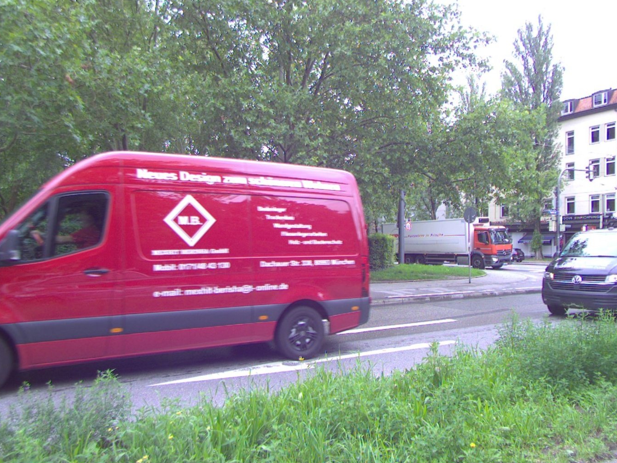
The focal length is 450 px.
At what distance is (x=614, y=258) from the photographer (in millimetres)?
9890

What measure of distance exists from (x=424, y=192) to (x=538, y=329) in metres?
65.7

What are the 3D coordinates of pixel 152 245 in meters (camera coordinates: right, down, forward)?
(-1.78, 0.16, 5.06)

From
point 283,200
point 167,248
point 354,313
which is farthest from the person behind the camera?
point 354,313

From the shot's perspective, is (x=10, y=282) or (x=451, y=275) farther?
(x=451, y=275)

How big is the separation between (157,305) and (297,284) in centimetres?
181

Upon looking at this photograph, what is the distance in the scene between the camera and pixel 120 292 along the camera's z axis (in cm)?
486

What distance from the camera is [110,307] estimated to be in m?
4.78

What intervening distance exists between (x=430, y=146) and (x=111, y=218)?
14784 millimetres

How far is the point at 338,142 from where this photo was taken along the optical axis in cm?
1748

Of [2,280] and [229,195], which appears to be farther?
[229,195]

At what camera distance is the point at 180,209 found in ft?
17.2

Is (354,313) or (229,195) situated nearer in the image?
(229,195)

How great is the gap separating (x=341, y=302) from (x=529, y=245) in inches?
2286

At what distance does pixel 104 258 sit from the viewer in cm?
477

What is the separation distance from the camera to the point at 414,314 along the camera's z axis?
9910 mm

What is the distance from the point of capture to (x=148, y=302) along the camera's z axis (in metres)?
4.97

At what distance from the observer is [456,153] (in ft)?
61.6

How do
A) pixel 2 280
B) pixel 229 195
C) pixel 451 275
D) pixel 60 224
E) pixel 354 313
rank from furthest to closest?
pixel 451 275, pixel 354 313, pixel 229 195, pixel 60 224, pixel 2 280

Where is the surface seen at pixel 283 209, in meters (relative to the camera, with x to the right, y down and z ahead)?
(-0.34, -0.27, 5.96)

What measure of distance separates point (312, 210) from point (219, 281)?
1631 mm

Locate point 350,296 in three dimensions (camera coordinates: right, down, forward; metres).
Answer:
(0.58, 0.87, 6.32)

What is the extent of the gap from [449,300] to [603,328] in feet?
25.3
